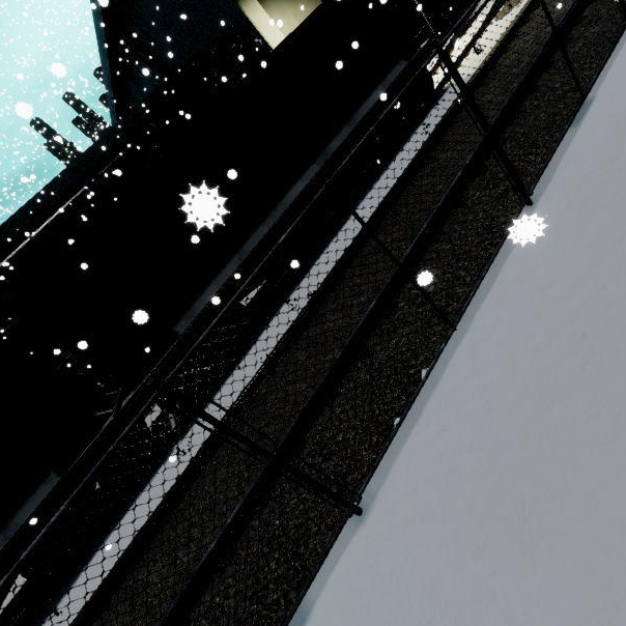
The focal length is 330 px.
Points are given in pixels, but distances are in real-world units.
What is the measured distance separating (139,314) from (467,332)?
370cm

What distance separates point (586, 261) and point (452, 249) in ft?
5.06

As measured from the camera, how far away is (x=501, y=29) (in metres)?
11.0

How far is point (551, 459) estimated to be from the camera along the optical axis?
254 centimetres

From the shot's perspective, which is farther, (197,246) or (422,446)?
(197,246)

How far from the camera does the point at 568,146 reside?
4398mm

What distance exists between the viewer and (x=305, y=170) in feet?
28.1

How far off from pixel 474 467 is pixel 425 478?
0.42 metres

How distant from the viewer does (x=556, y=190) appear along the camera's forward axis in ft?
13.4

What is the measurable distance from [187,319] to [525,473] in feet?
21.5

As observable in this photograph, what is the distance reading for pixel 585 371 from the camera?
277 cm

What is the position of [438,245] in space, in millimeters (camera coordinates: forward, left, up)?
(4833, -1843, 990)

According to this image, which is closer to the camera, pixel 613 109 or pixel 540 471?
pixel 540 471

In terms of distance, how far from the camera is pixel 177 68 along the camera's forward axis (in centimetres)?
2219

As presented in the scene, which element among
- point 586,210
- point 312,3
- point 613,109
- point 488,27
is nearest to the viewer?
point 586,210

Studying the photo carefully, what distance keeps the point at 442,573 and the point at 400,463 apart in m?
0.89

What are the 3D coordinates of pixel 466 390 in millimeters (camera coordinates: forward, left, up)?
(3215, -1508, -756)

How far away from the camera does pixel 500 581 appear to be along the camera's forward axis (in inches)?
84.5

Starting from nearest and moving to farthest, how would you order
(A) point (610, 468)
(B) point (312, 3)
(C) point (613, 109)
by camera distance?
(A) point (610, 468), (C) point (613, 109), (B) point (312, 3)

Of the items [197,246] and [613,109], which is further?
[197,246]

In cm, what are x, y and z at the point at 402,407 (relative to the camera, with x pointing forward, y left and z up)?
(348, -95, -100)

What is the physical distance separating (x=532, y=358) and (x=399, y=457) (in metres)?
1.55

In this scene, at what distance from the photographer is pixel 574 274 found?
3326mm
